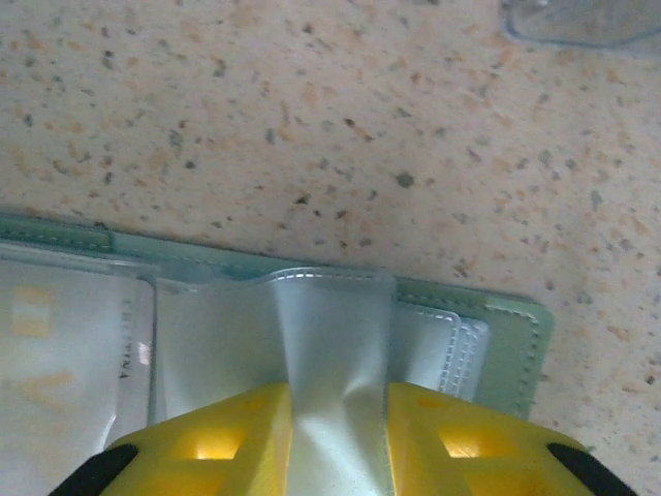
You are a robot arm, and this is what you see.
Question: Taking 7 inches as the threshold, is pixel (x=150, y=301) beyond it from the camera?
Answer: Nope

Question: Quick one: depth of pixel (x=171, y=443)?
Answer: Around 2.6 inches.

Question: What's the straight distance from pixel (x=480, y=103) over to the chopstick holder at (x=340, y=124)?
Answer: I can't find the chopstick holder in this picture.

